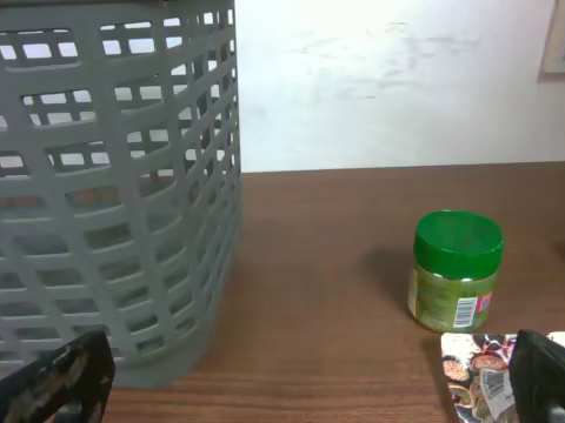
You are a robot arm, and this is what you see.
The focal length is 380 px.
Please tell me the depth of the surface at (37, 81) as seen from the camera. (Unit: cm)
15.6 cm
Give me the depth of the surface at (336, 85). (Unit: cm)
55.2 cm
Does the camera see the surface at (145, 295) at a greater distance than the surface at (421, 155)? True or false?
false
What depth does the camera see the surface at (153, 311) at, in cm?
24.1 cm
The surface at (280, 242) is how far from the camera, in cm?
44.1 cm
